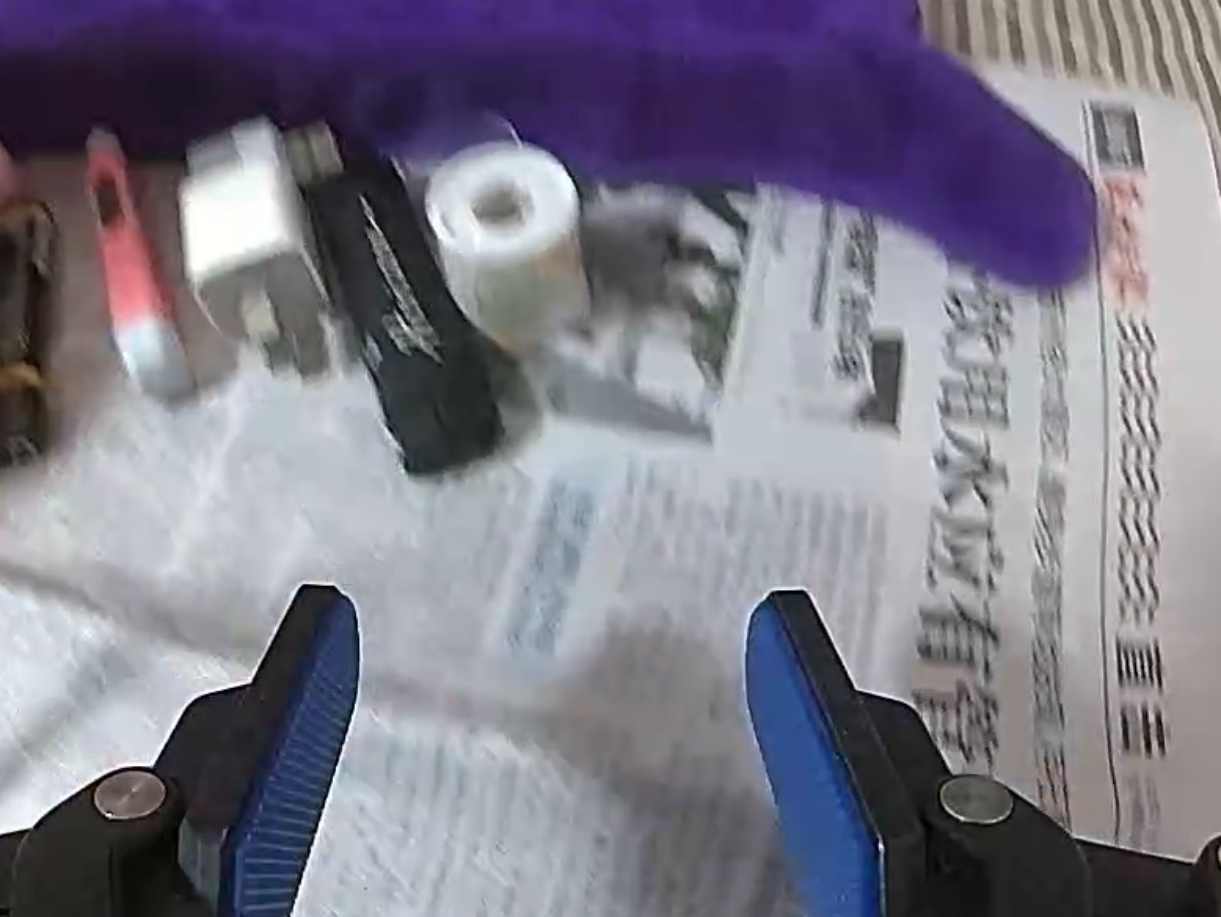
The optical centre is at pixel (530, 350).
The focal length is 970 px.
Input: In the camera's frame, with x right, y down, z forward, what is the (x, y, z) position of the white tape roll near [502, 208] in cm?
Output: (-1.0, -3.1, 19.1)
